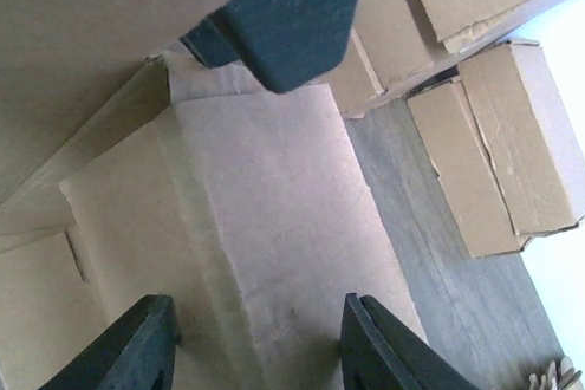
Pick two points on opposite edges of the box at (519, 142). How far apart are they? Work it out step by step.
True span: about 13.7 cm
Edge pixels: (438, 176), (568, 123)
Span in pixels = sqrt((568 - 438)^2 + (176 - 123)^2) = 140 px
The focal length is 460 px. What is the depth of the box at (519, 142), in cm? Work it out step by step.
Distance = focal length * true span / span in pixels = 460 * 13.7 / 140 = 45.0 cm
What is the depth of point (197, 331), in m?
0.087
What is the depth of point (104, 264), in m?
0.108
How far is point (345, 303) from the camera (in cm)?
9.1
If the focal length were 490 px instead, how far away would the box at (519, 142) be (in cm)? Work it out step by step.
Distance = focal length * true span / span in pixels = 490 * 13.7 / 140 = 48.0 cm
